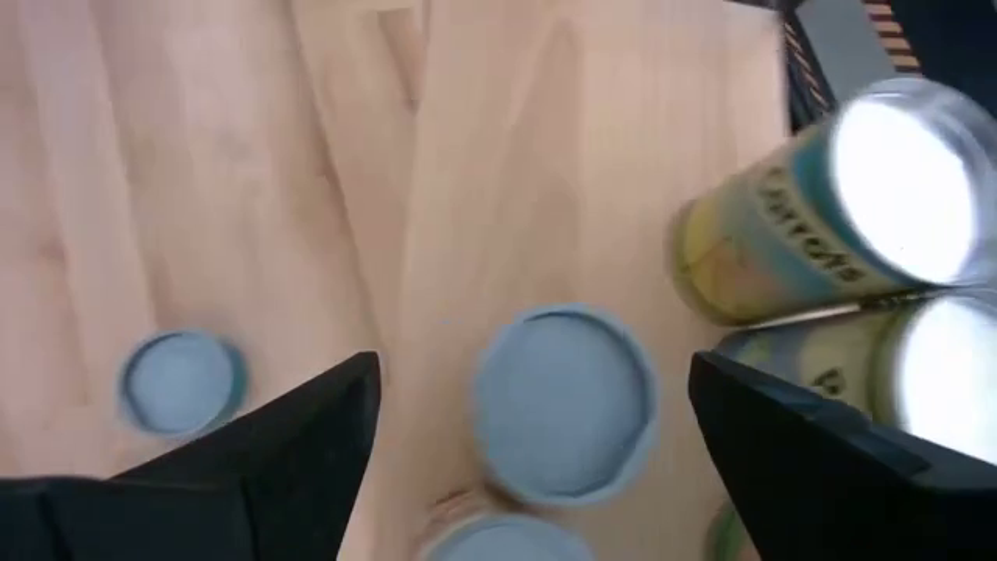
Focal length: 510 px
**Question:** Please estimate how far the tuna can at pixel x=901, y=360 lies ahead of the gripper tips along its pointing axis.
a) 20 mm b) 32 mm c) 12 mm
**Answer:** b

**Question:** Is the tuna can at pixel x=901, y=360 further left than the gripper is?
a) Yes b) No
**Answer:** b

